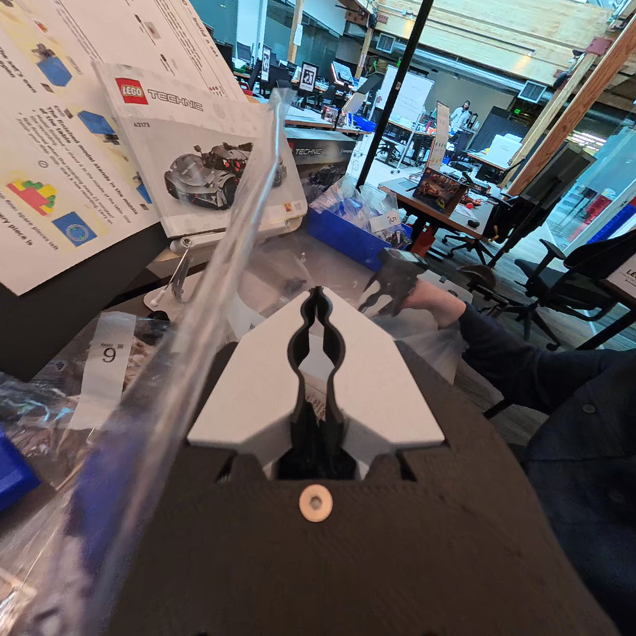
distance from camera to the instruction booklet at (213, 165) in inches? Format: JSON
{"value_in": 15.0}
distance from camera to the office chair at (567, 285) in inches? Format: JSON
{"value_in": 70.9}
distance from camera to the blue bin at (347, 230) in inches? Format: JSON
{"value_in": 30.9}
